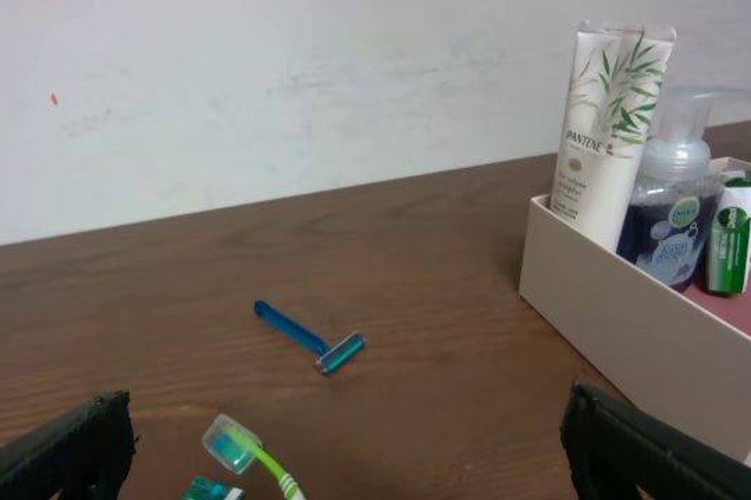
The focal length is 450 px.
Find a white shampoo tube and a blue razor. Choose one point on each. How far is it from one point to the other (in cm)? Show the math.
White shampoo tube: pixel (620, 57), depth ≈ 26.2 cm
Blue razor: pixel (337, 356), depth ≈ 33.7 cm
Difference across the image ≈ 25.4 cm
Depth difference = 33.7 - 26.2 = 7.5 cm
Distance = sqrt(difference across the image^2 + depth difference^2) = sqrt(25.4^2 + 7.5^2) = 26.5 cm
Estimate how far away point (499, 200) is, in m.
0.55
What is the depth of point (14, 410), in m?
0.33
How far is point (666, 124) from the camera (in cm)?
30.7
